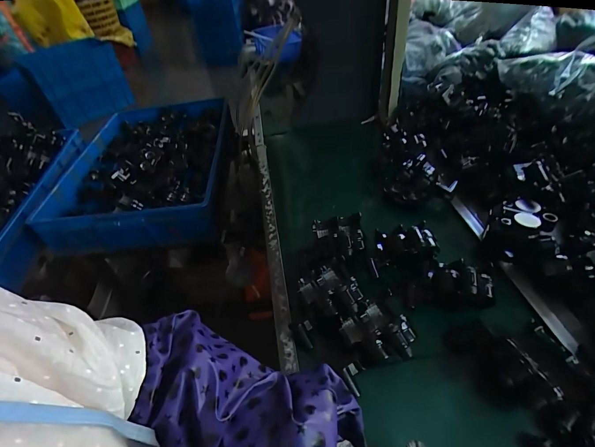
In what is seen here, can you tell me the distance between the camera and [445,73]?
2.426 ft

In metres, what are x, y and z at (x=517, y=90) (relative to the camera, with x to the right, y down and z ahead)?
(0.381, -0.230, 0.566)

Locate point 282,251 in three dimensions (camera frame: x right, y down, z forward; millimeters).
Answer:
(-21, 40, 472)

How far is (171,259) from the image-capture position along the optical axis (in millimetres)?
1178

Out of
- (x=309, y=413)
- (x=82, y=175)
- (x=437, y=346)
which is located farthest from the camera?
(x=82, y=175)

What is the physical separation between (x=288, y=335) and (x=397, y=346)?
12.5cm

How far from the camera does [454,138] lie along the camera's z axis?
1.837ft

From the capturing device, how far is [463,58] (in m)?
0.75

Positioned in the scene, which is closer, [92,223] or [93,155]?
[92,223]

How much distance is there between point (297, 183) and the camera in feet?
1.96

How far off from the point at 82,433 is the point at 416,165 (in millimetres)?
486

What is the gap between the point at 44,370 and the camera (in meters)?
0.19

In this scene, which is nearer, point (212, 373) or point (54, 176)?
point (212, 373)

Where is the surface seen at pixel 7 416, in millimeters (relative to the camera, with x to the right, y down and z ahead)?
(-142, 95, 160)

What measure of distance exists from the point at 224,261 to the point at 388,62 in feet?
2.59

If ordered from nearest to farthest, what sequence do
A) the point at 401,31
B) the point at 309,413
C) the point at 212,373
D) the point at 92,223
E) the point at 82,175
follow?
the point at 309,413, the point at 212,373, the point at 401,31, the point at 92,223, the point at 82,175

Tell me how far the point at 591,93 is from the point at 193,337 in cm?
66.2

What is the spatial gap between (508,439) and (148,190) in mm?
836

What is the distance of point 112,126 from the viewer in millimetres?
1081

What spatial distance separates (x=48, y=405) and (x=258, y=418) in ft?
0.45

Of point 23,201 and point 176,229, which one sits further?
point 23,201

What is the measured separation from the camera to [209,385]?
0.809ft

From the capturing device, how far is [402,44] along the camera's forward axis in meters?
0.55
